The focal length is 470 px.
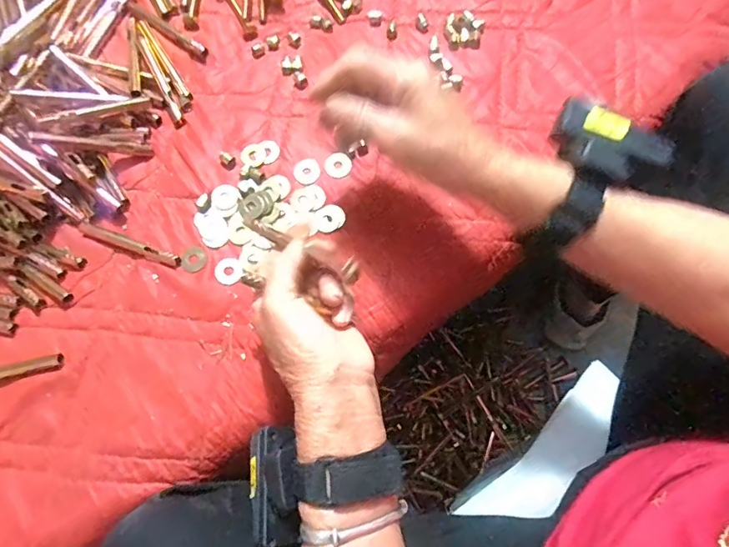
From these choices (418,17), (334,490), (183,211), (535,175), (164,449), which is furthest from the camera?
(418,17)

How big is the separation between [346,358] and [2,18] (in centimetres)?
43.5

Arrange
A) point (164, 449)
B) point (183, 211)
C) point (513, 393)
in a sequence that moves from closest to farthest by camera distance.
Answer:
point (164, 449)
point (183, 211)
point (513, 393)

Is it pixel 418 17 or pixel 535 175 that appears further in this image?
pixel 418 17

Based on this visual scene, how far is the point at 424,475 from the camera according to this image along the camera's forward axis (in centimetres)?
68.5

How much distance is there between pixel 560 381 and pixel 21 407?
0.711 metres

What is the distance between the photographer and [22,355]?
361 millimetres

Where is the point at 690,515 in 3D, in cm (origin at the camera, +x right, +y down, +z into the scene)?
(19.1, 14.2, 27.4)

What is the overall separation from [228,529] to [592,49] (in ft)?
1.630

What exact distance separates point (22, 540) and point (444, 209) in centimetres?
39.6

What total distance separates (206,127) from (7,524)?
339 millimetres

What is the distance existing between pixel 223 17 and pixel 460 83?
237 mm

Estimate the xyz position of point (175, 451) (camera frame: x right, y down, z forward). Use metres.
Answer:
(-0.139, 0.131, 0.345)

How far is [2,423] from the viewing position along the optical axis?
0.353m

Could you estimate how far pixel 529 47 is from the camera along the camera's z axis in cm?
43.7

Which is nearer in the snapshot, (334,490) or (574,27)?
(334,490)

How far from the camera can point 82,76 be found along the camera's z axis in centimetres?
40.6

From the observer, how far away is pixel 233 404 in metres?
0.356

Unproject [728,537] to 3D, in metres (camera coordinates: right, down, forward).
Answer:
(0.193, 0.140, 0.248)

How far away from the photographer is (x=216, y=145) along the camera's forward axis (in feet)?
1.343

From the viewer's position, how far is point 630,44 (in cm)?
42.9

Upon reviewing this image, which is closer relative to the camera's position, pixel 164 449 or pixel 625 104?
pixel 164 449

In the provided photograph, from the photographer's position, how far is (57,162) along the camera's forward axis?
1.250 feet
